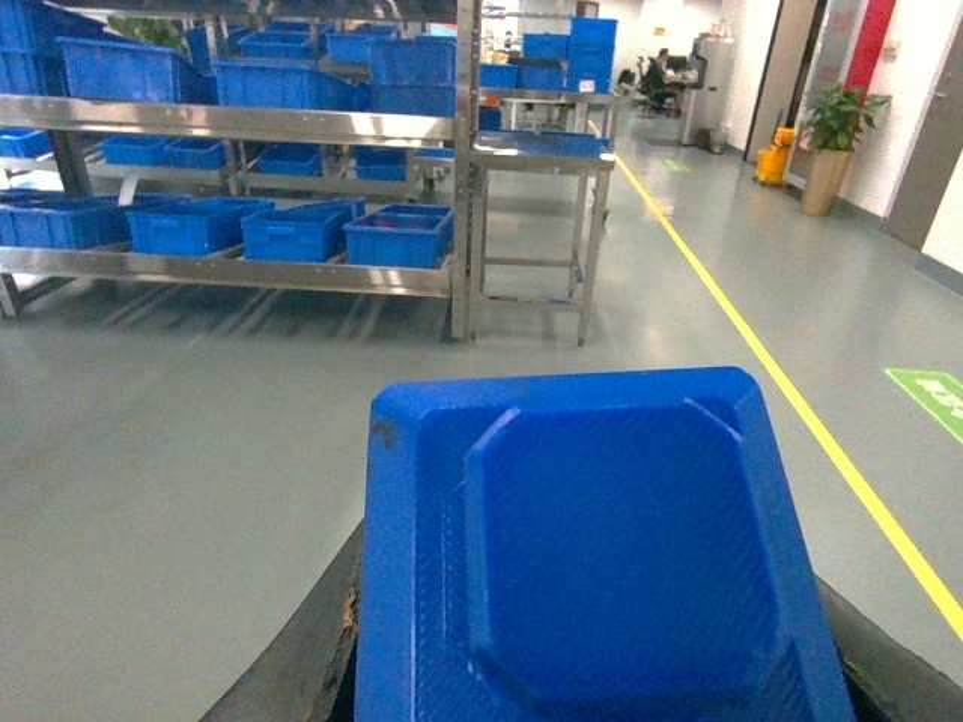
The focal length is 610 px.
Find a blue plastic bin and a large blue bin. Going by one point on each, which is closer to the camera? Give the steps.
Blue plastic bin: pixel (202, 226), depth ≈ 231.5 cm
Large blue bin: pixel (587, 549), depth ≈ 6.3 cm
Depths: 6.3 < 231.5
Closer to the camera: large blue bin
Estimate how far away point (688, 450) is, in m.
0.07
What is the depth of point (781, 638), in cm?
6.2
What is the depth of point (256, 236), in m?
2.29
